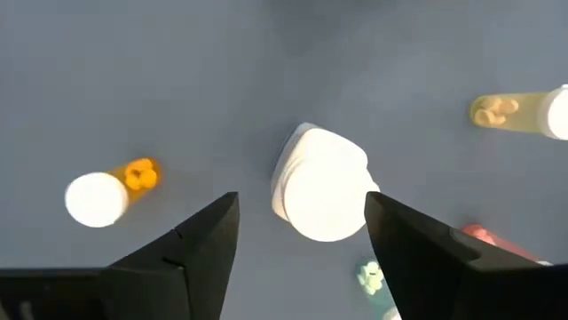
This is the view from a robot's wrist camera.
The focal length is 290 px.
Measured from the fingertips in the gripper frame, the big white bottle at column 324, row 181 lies 9 mm to the right, 7 mm up and 12 mm forward.
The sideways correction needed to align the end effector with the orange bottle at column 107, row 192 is 93 mm to the left.
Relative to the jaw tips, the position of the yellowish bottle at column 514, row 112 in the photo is higher.
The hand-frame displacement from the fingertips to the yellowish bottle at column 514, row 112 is 126 mm to the right, 25 mm up and 69 mm forward.
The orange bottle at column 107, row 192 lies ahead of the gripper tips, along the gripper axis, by 29 mm.
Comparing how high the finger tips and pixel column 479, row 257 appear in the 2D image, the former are higher.
